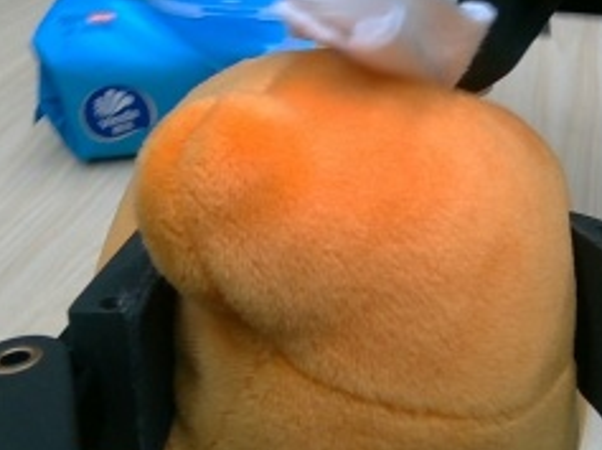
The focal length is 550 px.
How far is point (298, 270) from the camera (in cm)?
6.3
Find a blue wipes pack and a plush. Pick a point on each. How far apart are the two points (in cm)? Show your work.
Blue wipes pack: at (161, 16), depth ~ 26.7 cm
Plush: at (346, 204), depth ~ 6.4 cm
Gap in the image plane ~ 12.4 cm
Depth gap = 26.7 - 6.4 = 20.3 cm
Total distance = sqrt(gap in the image plane**2 + depth gap**2) = sqrt(12.4**2 + 20.3**2) = 23.8 cm
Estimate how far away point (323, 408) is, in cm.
6.6
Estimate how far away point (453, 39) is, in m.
0.084
